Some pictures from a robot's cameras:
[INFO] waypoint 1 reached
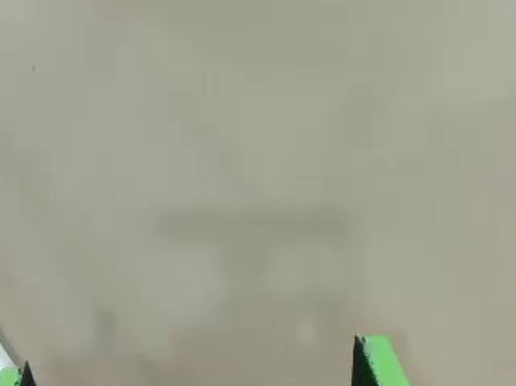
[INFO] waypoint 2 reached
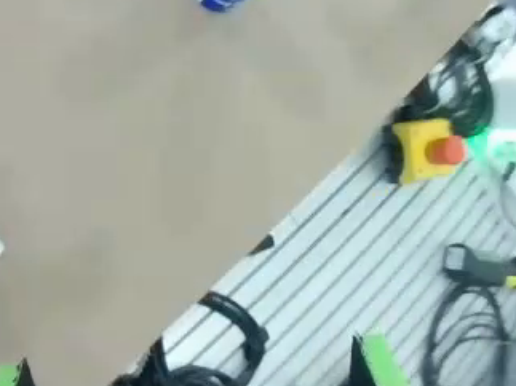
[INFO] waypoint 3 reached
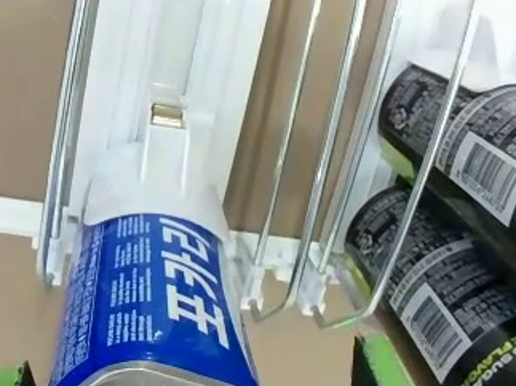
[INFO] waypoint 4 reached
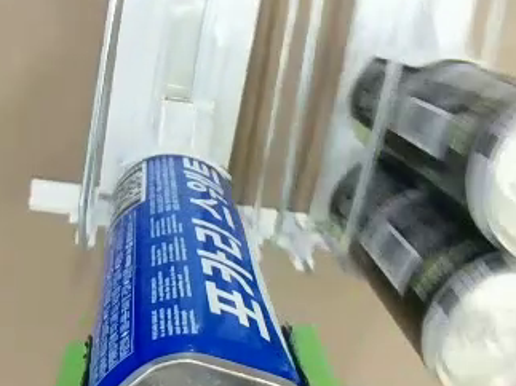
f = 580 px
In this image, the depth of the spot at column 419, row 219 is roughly 0.229 metres.
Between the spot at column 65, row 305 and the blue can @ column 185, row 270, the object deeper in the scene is the spot at column 65, row 305.
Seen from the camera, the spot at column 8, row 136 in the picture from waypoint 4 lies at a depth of 0.280 metres.
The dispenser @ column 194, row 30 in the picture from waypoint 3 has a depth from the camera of 0.219 metres.
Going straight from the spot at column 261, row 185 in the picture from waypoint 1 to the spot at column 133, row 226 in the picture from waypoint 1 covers 0.058 metres.
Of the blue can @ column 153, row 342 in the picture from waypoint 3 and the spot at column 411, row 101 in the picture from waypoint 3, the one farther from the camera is the spot at column 411, row 101 in the picture from waypoint 3.
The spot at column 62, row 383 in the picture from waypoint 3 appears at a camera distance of 0.117 metres.
